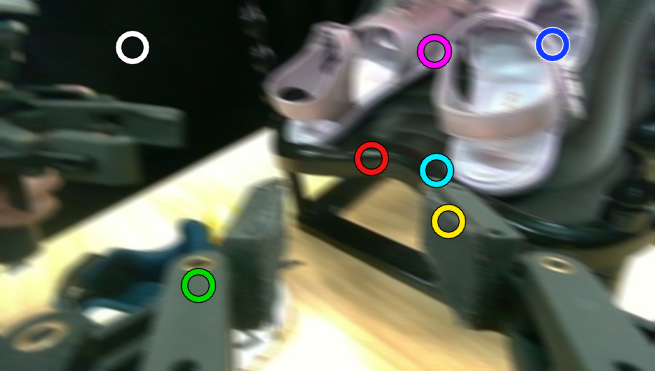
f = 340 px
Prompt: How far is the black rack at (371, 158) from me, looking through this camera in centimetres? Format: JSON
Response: {"answer_cm": 24.1}

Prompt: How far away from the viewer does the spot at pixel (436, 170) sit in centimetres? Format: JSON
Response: {"answer_cm": 20.4}

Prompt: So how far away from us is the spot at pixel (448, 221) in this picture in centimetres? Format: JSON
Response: {"answer_cm": 8.4}

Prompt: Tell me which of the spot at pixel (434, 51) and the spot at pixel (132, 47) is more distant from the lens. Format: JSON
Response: {"answer": "spot at pixel (132, 47)"}

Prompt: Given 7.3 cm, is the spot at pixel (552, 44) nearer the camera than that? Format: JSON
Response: {"answer": false}

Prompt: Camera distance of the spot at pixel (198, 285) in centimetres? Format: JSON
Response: {"answer_cm": 6.0}

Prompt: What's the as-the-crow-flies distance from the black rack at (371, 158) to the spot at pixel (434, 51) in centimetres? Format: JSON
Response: {"answer_cm": 9.8}

